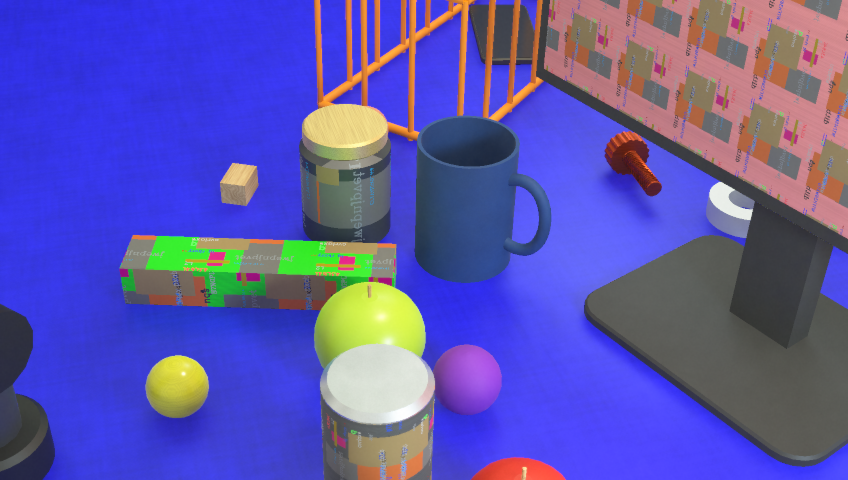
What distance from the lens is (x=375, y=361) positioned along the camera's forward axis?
66.1 cm

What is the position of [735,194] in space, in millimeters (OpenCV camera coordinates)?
(277, -40, 1009)

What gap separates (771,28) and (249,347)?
434 millimetres

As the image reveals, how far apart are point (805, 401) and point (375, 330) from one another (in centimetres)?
30.9

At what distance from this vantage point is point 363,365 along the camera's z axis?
0.66 m

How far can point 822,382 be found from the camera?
0.82 meters

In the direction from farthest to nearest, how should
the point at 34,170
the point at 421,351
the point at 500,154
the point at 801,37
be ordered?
1. the point at 34,170
2. the point at 500,154
3. the point at 421,351
4. the point at 801,37

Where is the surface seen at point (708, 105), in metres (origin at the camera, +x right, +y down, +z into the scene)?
(0.203, -0.096, 0.812)

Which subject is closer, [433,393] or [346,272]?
[433,393]

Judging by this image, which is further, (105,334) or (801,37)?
(105,334)

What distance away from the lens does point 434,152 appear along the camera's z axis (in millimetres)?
926

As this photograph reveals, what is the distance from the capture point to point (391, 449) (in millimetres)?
640

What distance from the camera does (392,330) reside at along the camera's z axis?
2.540 feet

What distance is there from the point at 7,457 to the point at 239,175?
364 millimetres

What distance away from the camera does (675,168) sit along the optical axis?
1069 millimetres

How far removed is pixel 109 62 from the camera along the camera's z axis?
1.22 m

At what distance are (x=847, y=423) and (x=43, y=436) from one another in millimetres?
541
